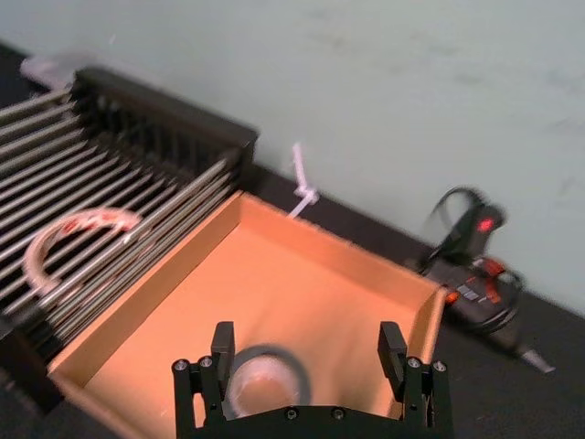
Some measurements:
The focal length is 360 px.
Of the roll at pixel (x=264, y=377) and the point at (x=483, y=288), the camera is closer to the roll at pixel (x=264, y=377).
Measured from the camera, the farther of the point at (x=367, y=116) and the point at (x=58, y=347) is the point at (x=367, y=116).
The z-distance from the camera to the point at (x=398, y=66) is 30.8 cm.
Between the roll at pixel (x=264, y=377) and the point at (x=251, y=88), the distance is 29.9 cm.
In camera coordinates, the point at (x=390, y=356) has a depth of 16.2 cm.
A string stretched from the point at (x=483, y=288) to the point at (x=393, y=142) would measure 15.5 cm.
